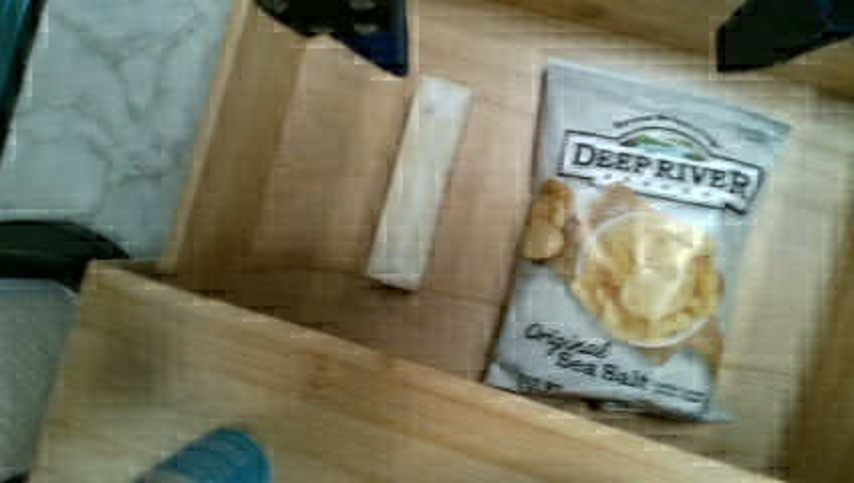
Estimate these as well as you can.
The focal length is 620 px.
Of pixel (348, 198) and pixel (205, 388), pixel (348, 198) is lower.
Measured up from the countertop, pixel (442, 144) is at 6 centimeters.
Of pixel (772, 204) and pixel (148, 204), pixel (772, 204) is higher.
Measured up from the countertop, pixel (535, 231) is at 5 centimeters.
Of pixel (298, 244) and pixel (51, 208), pixel (51, 208) is lower.
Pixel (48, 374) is 7 centimeters above the countertop.
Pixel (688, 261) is 7 centimeters above the countertop.
